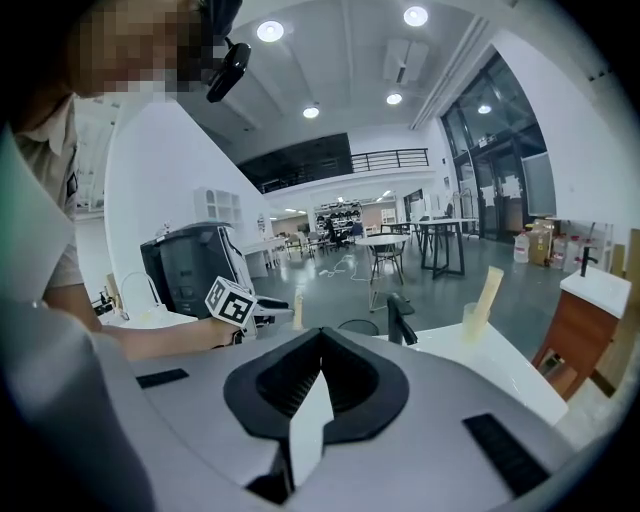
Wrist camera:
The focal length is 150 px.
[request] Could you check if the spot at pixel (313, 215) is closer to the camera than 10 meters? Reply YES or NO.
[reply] YES
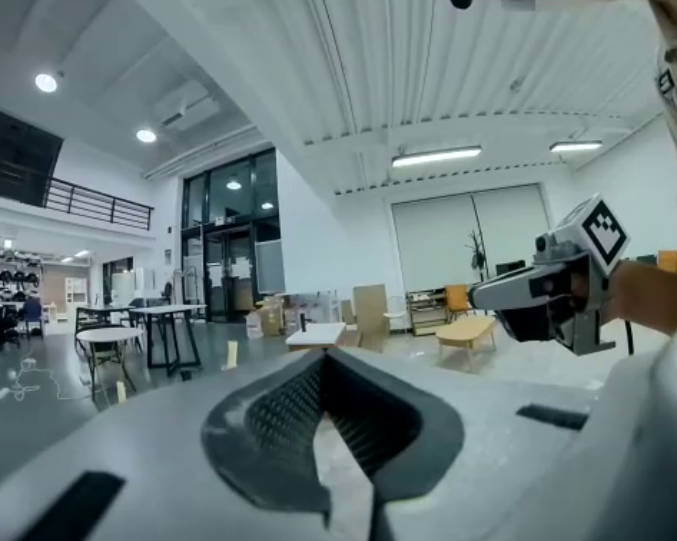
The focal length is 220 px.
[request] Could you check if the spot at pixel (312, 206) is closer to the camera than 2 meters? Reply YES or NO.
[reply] NO
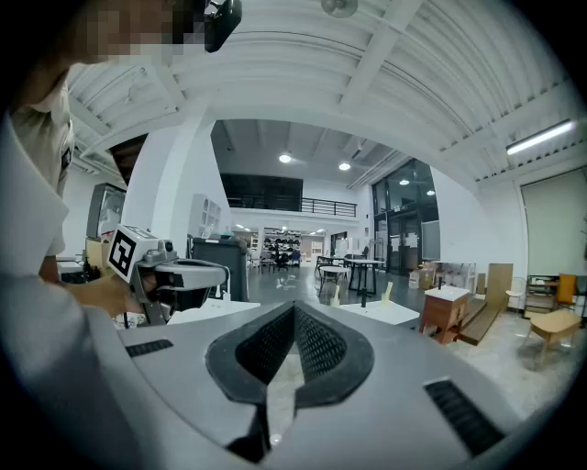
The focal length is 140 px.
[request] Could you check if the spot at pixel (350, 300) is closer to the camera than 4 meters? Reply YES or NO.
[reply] YES
